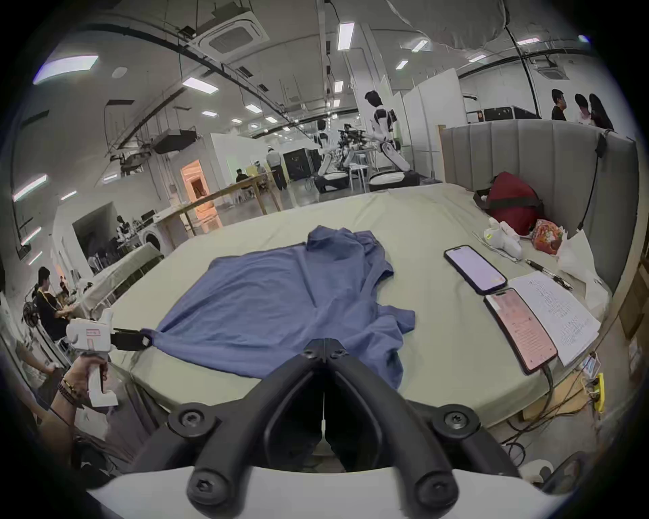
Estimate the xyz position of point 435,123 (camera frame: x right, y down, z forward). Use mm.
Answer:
(1716, -2116, 2155)

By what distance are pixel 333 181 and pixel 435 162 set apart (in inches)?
77.53

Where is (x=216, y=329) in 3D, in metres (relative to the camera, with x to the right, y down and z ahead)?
(-0.228, 0.148, 0.347)

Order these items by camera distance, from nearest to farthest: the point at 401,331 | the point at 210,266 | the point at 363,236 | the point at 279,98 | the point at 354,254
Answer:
the point at 401,331 → the point at 354,254 → the point at 363,236 → the point at 210,266 → the point at 279,98

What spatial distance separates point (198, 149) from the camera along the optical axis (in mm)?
5419

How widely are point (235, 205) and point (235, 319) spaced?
712.6 cm

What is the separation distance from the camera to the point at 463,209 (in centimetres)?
58.0

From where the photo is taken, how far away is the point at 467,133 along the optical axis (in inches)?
23.42

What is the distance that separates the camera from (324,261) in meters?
0.485

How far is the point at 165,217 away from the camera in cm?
194.0

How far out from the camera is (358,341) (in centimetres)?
23.8

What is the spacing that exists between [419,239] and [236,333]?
505 mm

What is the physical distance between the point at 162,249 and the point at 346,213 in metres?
2.893

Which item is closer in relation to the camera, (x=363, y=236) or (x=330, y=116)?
(x=363, y=236)

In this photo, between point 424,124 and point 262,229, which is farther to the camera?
point 424,124

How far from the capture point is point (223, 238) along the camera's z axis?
1.010 m

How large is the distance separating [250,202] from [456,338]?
678.8 centimetres

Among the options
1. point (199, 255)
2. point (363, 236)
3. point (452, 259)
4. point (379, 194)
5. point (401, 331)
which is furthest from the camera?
point (379, 194)

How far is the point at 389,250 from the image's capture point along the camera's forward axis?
18.76 inches

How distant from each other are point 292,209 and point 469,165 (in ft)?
3.408

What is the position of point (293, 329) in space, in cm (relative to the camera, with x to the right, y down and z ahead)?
(-5.5, 12.1, 31.8)

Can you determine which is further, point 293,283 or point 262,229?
point 262,229

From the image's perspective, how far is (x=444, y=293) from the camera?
0.306m
